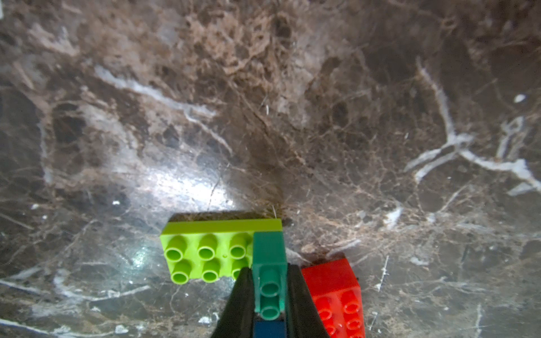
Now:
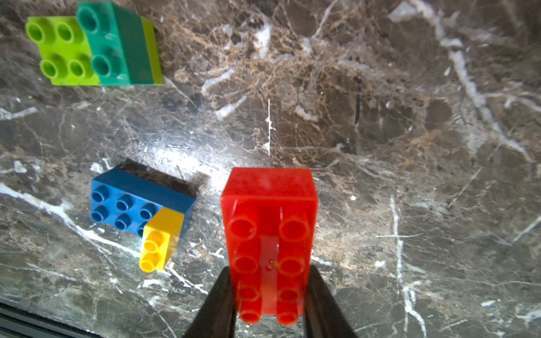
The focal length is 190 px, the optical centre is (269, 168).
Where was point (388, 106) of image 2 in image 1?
[491, 248]
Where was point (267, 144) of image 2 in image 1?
[379, 284]
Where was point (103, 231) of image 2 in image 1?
out of view
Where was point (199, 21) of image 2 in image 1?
[335, 210]
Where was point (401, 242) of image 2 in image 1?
[479, 330]
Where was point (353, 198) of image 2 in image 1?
[446, 308]
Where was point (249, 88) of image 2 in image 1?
[371, 250]
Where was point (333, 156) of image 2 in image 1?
[436, 284]
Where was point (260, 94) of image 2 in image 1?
[381, 253]
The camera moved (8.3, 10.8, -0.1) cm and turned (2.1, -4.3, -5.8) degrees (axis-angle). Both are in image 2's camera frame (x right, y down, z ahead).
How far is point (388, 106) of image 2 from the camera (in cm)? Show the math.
In image 1: (491, 248)
Lens distortion: small
Without the rotation = (491, 248) rotated by (-2.1, 4.3, 5.8) degrees = (522, 290)
Parallax in y = 290 - 106 = 184 px
Pixels from centre = 290 - 168 = 122 px
Depth = (focal length * move down - pixels from centre * move ahead) / parallax = (190 * 10.8 - 122 * (-0.1)) / 184 = (2052 - (-12.2)) / 184 = 2064.2 / 184 = 11.2 cm
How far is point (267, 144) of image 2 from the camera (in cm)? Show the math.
In image 1: (379, 284)
Lens distortion: small, but non-square pixels can throw off triangulation
Estimated depth ~ 13.0 cm
